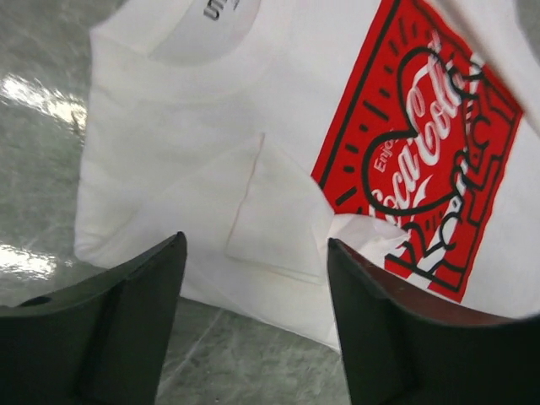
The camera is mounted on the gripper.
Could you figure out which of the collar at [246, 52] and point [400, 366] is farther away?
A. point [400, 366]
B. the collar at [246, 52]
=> B
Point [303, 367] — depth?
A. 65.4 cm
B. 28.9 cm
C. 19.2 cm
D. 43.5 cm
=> B
